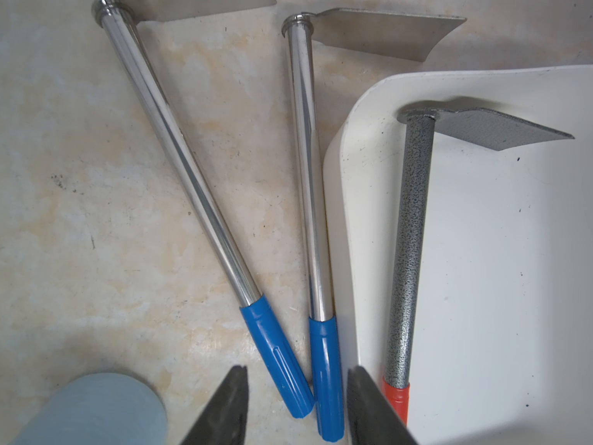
Drawing a vertical line through the speckled rough-coated shaft located at (421, 122), how many of the blade located at (164, 1) and the speckled rough-coated shaft located at (421, 122) lie strictly to its right in the picture: none or one?
Answer: none
Which direction should the blade located at (164, 1) be nudged, right or left, to bring it sideways toward the speckled rough-coated shaft located at (421, 122) in the picture?
Answer: right
If a printer prints this photo starting from its top edge, which of the speckled rough-coated shaft located at (421, 122) or the blade located at (164, 1) gets printed first?
Answer: the blade
